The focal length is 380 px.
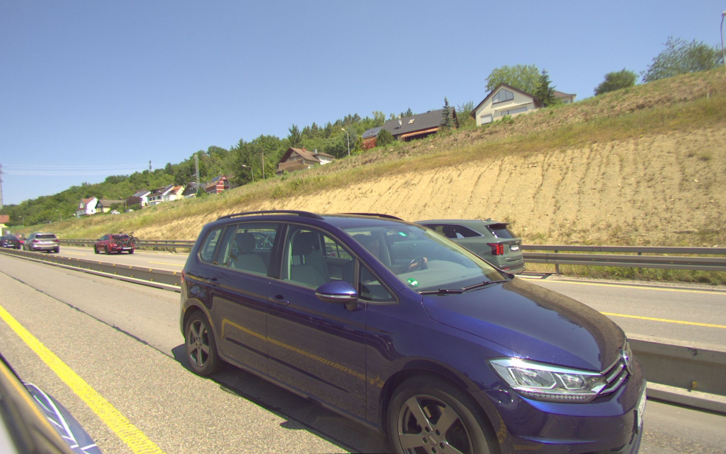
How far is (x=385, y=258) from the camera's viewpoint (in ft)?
13.2

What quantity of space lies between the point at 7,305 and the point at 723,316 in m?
13.3

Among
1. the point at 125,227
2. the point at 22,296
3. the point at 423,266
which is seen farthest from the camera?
the point at 125,227

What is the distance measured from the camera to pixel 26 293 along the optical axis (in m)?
9.75

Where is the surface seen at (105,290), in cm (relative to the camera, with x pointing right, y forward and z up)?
(-668, 1001, -166)

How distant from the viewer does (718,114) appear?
17.6 meters

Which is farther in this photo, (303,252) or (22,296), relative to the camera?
(22,296)

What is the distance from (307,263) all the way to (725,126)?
2142 cm

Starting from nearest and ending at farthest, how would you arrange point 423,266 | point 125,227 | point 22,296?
point 423,266, point 22,296, point 125,227

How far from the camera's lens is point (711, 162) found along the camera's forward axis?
49.7 feet

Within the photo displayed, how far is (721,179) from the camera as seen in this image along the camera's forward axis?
14.1 m

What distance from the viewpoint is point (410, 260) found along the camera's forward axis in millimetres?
4007

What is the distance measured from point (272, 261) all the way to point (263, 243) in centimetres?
217

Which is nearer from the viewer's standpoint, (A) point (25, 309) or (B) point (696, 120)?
(A) point (25, 309)

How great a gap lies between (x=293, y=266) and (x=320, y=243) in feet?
2.63

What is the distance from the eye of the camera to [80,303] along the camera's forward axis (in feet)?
26.3

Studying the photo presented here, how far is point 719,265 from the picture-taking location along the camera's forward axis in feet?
28.4

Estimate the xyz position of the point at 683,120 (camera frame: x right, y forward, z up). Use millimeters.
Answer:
(15773, 18242, 4950)

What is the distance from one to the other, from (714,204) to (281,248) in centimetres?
1663

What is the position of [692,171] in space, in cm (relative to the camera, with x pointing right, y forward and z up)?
(1337, 1504, 209)

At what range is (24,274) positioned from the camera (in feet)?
48.0

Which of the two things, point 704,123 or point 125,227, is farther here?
point 125,227

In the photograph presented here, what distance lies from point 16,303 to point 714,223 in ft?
64.7
